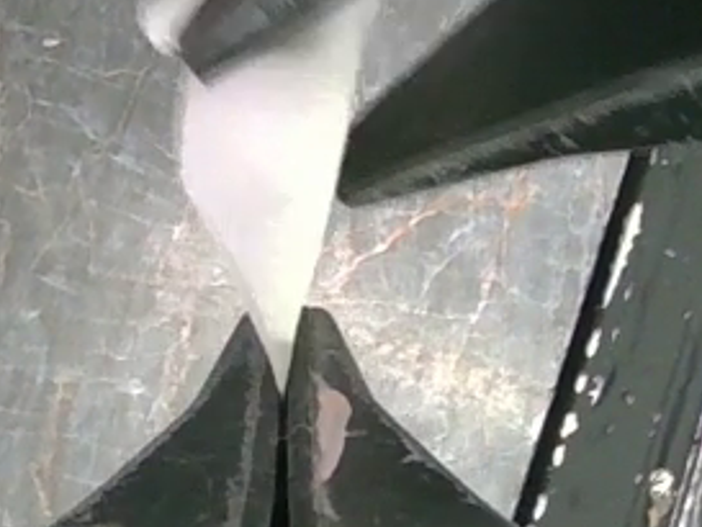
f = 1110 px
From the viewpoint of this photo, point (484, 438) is 42 centimeters away.
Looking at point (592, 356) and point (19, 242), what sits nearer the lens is point (19, 242).
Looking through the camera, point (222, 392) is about 11 centimeters away.
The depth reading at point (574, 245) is 44 centimeters.
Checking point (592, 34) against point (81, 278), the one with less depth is point (592, 34).
